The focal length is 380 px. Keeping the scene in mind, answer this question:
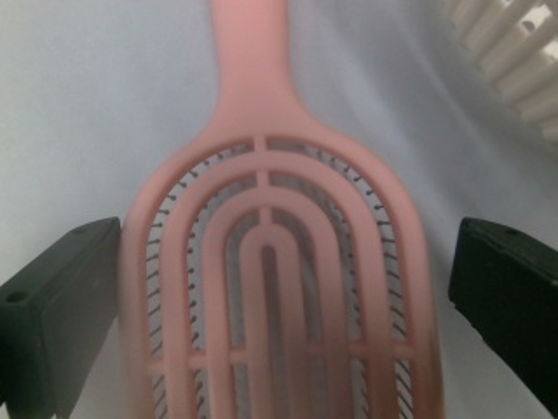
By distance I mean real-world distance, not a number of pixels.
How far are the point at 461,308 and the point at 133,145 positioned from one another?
0.368 ft

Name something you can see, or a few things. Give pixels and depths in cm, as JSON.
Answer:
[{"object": "basket", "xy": [555, 61], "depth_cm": 8.5}]

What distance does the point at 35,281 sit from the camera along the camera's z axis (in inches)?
2.41

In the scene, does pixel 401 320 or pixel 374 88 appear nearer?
pixel 401 320

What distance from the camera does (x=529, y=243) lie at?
0.260ft

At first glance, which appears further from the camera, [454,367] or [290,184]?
[454,367]

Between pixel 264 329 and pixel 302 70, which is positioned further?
pixel 302 70

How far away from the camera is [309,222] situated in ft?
0.256

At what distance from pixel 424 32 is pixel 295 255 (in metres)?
0.089

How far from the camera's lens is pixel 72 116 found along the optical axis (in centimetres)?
13.4

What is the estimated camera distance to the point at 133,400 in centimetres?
7.0

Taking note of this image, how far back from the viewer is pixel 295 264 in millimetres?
77

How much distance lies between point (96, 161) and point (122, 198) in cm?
1.7

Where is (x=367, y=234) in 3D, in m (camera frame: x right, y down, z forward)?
(0.017, 0.005, 0.076)

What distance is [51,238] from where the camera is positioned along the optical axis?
13.4 cm

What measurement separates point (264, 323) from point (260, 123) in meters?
0.044

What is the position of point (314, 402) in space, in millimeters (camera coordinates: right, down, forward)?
(7, 37, 74)

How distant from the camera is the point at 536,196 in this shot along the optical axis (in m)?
0.117
